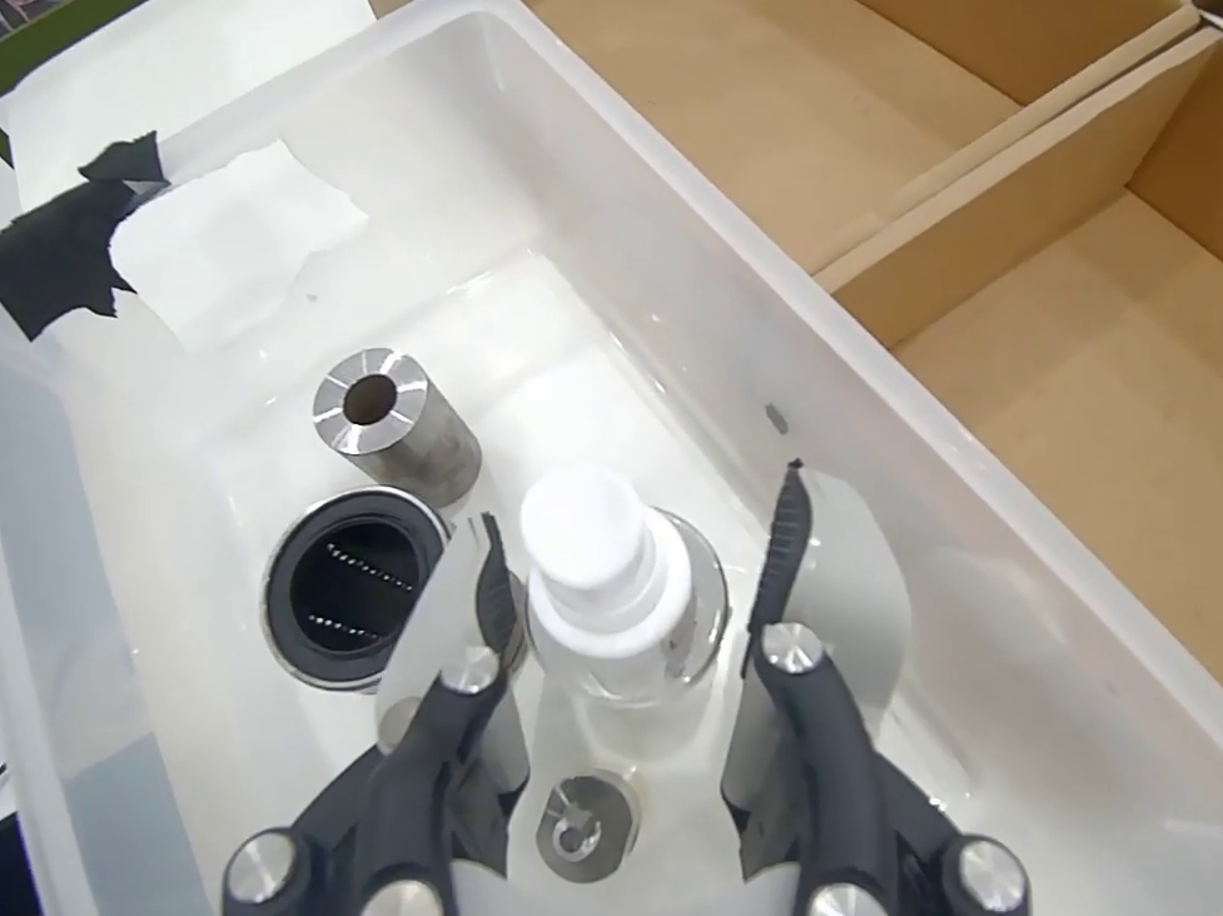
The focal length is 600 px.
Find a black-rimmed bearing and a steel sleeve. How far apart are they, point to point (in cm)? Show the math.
Black-rimmed bearing: at (354, 598), depth: about 16.6 cm
Steel sleeve: at (389, 421), depth: about 18.1 cm
Difference in the image plane: about 5.2 cm
Depth difference = 18.1 - 16.6 = 1.5 cm
Straight-line distance = sqrt(difference in the image plane^2 + depth difference^2) = sqrt(5.2^2 + 1.5^2) = 5.4 cm
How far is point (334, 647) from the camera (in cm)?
14.9
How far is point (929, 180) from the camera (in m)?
0.172
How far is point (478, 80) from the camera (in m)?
0.197
